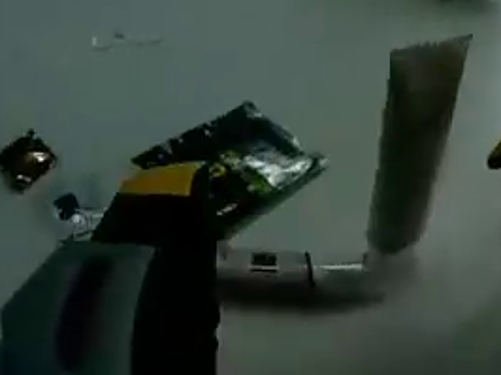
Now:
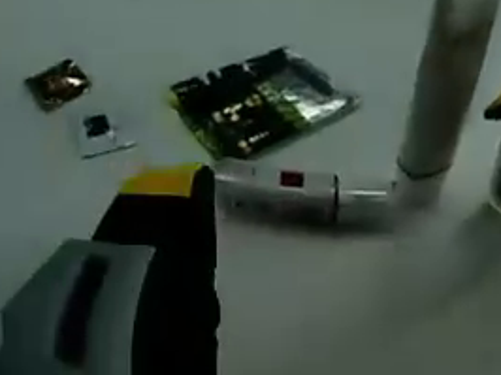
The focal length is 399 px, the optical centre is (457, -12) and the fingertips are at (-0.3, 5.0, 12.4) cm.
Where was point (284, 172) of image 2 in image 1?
[255, 253]
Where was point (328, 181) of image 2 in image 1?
[300, 259]
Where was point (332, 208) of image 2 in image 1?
[308, 283]
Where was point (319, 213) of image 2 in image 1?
[296, 288]
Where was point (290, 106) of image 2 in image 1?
[255, 173]
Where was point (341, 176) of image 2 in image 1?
[313, 252]
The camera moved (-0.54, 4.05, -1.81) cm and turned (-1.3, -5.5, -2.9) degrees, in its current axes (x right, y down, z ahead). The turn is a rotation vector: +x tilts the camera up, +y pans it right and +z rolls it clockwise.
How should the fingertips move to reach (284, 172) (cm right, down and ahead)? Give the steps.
In image 1: (255, 253)
Lens distortion: too large to triangulate
Estimated depth ≈ 22.2 cm
Right of the camera ≈ -11.3 cm
Down from the camera ≈ 12.0 cm
From the fingertips = (right, down, depth) - fingertips = (-11.3, 12.0, 22.2) - (-0.3, 5.0, 12.4) = (-11.0, 7.0, 9.8) cm
Between the fingers? no
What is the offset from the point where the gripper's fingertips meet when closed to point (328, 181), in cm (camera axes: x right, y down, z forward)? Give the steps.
In image 1: (300, 259)
Lens distortion: too large to triangulate
Estimated depth ≈ 22.9 cm
Right of the camera ≈ -8.4 cm
Down from the camera ≈ 12.7 cm
From the fingertips = (right, down, depth) - fingertips = (-8.4, 12.7, 22.9) - (-0.3, 5.0, 12.4) = (-8.1, 7.7, 10.5) cm
Between the fingers? no
